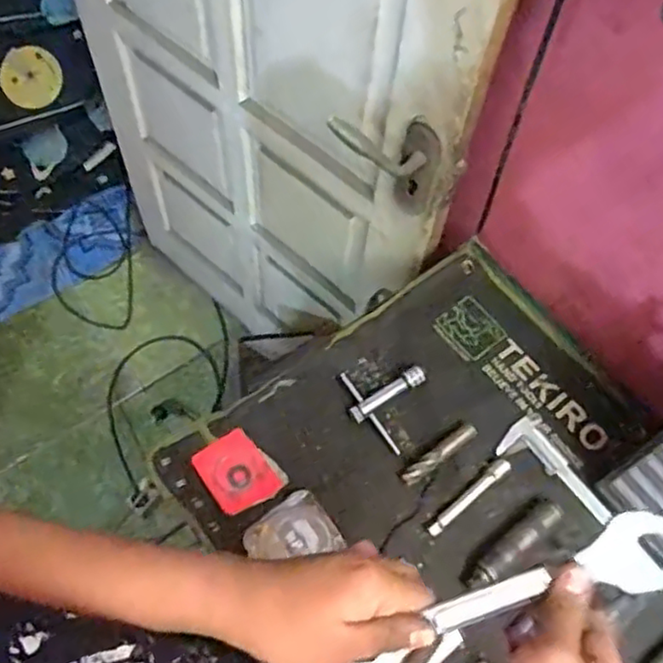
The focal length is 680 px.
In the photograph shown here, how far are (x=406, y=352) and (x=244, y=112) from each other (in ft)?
1.57

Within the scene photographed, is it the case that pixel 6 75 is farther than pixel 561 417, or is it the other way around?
pixel 6 75

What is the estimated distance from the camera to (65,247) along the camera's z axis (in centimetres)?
172.0

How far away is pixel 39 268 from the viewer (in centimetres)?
171.2

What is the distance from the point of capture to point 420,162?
80.6cm

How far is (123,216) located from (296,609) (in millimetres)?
1619

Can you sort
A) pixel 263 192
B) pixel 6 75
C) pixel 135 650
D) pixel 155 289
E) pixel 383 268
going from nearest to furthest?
pixel 135 650
pixel 383 268
pixel 263 192
pixel 6 75
pixel 155 289

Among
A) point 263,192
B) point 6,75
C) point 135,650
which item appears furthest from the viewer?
point 6,75

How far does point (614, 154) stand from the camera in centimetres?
69.8

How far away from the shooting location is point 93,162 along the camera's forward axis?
5.800 feet

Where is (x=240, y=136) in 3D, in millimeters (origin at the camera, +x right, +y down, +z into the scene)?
(-150, -322, 1121)

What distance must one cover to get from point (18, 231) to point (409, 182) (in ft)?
4.26

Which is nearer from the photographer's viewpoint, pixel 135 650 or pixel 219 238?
pixel 135 650

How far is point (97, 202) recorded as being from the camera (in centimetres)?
183.0

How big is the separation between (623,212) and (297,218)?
61.4cm

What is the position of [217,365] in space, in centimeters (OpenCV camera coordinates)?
(-27.2, 8.1, 162.3)

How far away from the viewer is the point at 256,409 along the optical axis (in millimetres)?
817

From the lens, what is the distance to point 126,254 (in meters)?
1.79

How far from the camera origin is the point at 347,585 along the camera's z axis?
0.40 meters

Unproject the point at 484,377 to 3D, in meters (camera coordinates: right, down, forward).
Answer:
(0.188, 0.056, 0.835)

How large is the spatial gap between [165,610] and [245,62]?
2.504 feet
